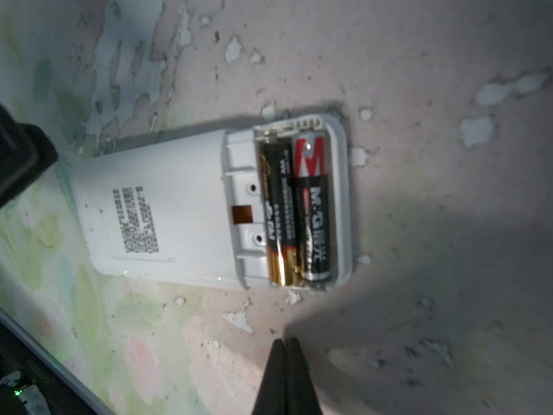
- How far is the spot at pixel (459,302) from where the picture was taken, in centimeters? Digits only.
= 6.7
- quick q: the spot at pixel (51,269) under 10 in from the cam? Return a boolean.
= true
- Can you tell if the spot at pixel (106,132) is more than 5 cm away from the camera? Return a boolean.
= true
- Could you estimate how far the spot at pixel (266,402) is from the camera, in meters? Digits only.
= 0.062
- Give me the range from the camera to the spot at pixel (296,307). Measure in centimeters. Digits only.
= 9.1
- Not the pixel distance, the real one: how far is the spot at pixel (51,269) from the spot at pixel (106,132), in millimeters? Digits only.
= 116
